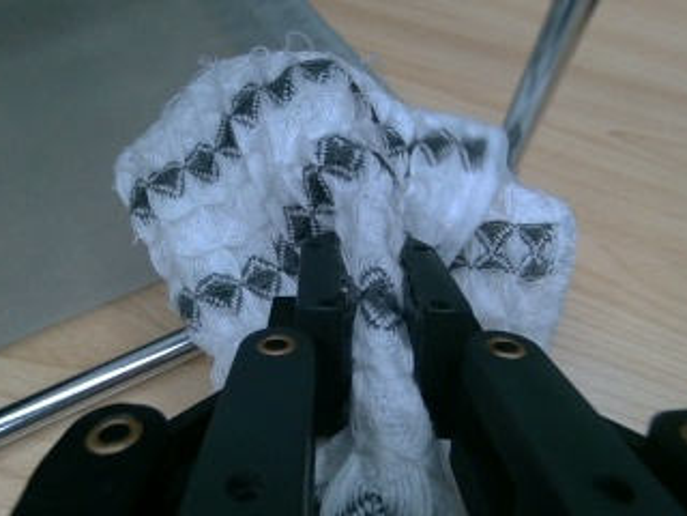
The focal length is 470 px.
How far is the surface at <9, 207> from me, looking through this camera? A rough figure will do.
That's 167 mm.
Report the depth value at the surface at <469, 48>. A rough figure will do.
The surface at <469, 48> sits about 229 mm away.
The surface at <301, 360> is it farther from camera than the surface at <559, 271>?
no
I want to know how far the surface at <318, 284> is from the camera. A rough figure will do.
80 mm or so.
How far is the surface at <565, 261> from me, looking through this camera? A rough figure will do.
Roughly 98 mm from the viewpoint.
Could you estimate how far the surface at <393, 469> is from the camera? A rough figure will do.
Close to 75 mm.
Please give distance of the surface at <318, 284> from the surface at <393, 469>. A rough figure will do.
Straight line: 32 mm.
